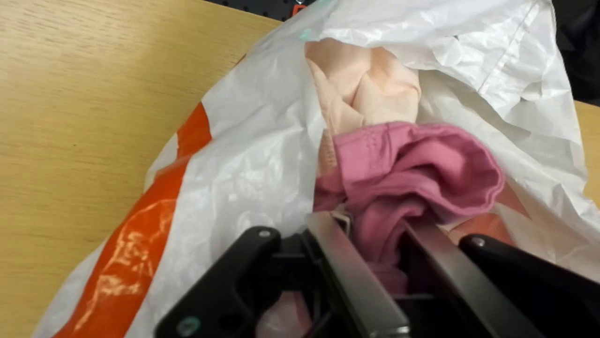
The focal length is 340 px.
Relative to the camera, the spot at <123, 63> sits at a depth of 26.6 centimeters.
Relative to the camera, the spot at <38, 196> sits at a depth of 24.3 centimeters.
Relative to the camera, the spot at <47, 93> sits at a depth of 24.8 centimeters.
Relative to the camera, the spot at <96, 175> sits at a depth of 25.6 centimeters.
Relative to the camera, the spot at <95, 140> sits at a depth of 25.7 centimeters.
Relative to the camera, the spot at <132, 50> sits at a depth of 26.9 centimeters.
